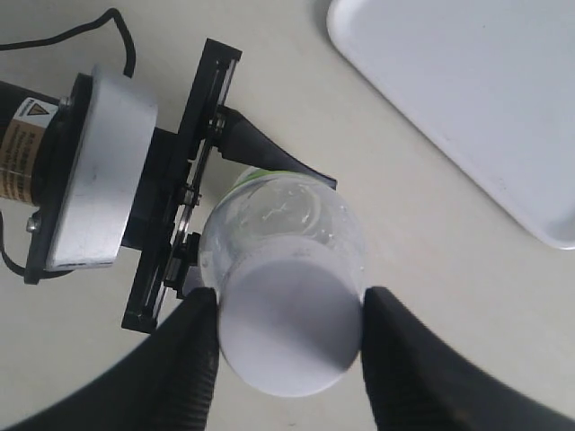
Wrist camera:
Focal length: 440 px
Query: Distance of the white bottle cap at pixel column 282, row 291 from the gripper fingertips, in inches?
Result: Approx. 0.6 in.
